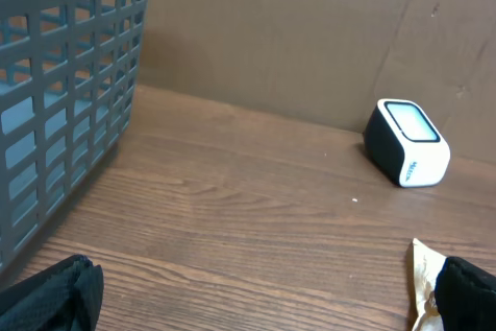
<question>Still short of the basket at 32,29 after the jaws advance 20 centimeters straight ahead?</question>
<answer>No.</answer>
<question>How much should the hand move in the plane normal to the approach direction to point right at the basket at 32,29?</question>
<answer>Left by 11.8 centimeters, up by 5.4 centimeters.</answer>
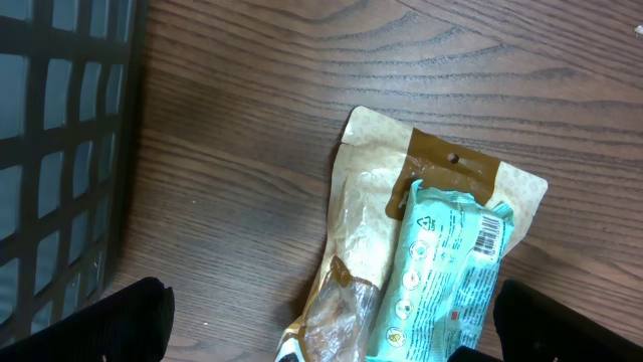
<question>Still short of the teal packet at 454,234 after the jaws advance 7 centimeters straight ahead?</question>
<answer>Yes.</answer>
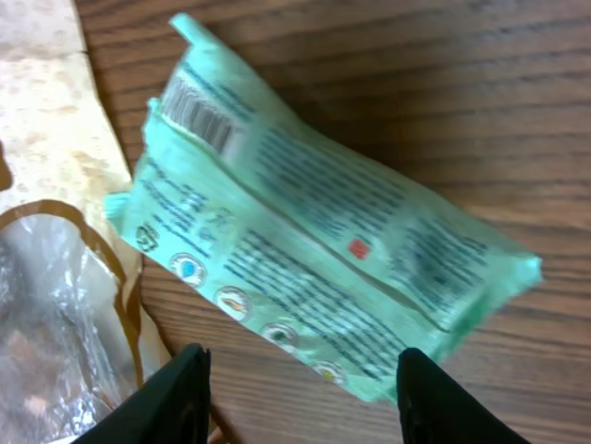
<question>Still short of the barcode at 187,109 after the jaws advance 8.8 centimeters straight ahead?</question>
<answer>No.</answer>
